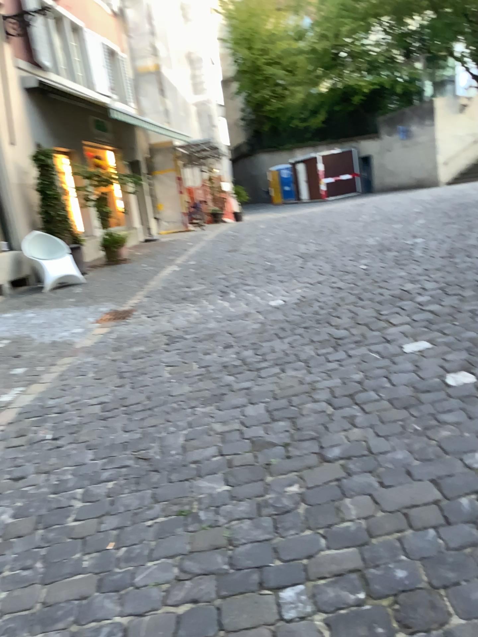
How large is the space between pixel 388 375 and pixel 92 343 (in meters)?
2.85

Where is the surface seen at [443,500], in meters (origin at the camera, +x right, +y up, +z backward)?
(0.71, -0.66, -1.84)

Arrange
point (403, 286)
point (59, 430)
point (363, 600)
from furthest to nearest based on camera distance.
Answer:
point (403, 286), point (59, 430), point (363, 600)

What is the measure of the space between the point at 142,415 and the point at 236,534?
4.30ft

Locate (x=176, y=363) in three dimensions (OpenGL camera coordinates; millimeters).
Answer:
(-444, -376, -3838)

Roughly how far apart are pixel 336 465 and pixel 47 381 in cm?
262

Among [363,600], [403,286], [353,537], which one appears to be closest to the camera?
[363,600]

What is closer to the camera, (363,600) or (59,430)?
(363,600)

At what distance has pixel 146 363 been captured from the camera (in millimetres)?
3973

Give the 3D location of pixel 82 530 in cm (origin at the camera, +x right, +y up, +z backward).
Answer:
(-63, -89, -215)

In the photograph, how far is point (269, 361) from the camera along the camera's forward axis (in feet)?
11.5

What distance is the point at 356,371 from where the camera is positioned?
3.06m

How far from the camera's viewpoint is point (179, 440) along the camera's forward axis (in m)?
2.70

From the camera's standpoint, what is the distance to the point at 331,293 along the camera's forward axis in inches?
189

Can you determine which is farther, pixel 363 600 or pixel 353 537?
pixel 353 537

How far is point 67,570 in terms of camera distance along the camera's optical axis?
1.94 meters

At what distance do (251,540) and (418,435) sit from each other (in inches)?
34.2

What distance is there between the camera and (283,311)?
456 cm

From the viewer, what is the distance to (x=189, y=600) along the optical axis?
1.67m

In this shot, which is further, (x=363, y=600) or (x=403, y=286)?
(x=403, y=286)

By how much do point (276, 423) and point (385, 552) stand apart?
3.41 feet

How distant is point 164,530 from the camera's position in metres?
2.03

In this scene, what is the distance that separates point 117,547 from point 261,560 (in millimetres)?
579
